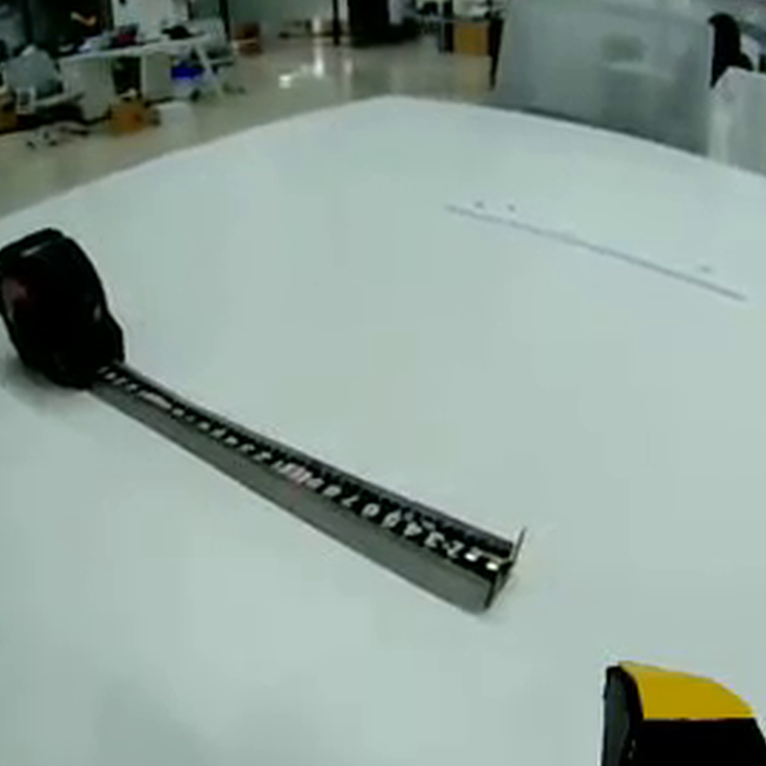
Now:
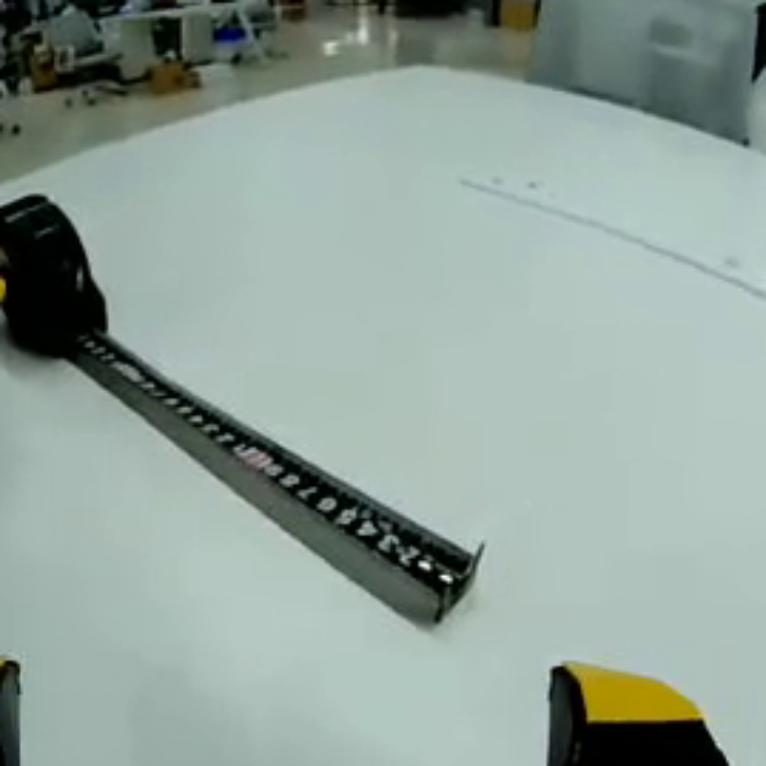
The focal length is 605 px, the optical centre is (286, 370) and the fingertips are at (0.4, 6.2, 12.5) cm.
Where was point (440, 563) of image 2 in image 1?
[485, 553]
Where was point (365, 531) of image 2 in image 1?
[411, 531]
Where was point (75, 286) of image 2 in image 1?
[92, 318]
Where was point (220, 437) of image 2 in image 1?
[257, 455]
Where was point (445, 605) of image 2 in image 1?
[494, 590]
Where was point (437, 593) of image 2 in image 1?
[487, 580]
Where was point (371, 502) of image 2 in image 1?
[413, 505]
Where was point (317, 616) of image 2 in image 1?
[373, 612]
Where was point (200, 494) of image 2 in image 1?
[240, 508]
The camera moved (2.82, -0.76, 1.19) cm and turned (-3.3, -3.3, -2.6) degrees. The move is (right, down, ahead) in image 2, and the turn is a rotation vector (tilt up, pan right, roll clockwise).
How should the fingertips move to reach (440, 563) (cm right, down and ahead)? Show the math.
In image 1: (485, 553)
Lens distortion: noticeable, but triangulation still works here
Corrected for the turn = (485, 553) rotated by (3.3, 3.3, 2.6) degrees = (513, 528)
Shift in x = 513 - 440 = 73 px
Pixels from centre = 513 - 286 = 227 px
Depth = (focal length * move right - pixels from centre * move ahead) / shift = (605 * 2.82 - 227 * 1.19) / 73 = (1706.1 - 270.13) / 73 = 1435.97 / 73 = 19.7 cm
Right of the camera: about 5.3 cm
Down from the camera: about 6.7 cm
From the fingertips = (right, down, depth) - fingertips = (5.3, 6.7, 19.7) - (0.4, 6.2, 12.5) = (4.9, 0.5, 7.2) cm
If I closed now, would that point be between the fingertips? no
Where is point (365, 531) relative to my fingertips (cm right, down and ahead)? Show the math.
In image 1: (411, 531)
Lens distortion: small
Corrected for the turn = (411, 531) rotated by (3.3, 3.3, 2.6) degrees = (439, 502)
Shift in x = 439 - 365 = 74 px
Pixels from centre = 439 - 286 = 153 px
Depth = (focal length * move right - pixels from centre * move ahead) / shift = (605 * 2.82 - 153 * 1.19) / 74 = (1706.1 - 182.07) / 74 = 1524.03 / 74 = 20.6 cm
Right of the camera: about 2.8 cm
Down from the camera: about 5.7 cm
From the fingertips = (right, down, depth) - fingertips = (2.8, 5.7, 20.6) - (0.4, 6.2, 12.5) = (2.4, -0.5, 8.1) cm
If I closed now, would that point be between the fingertips? no
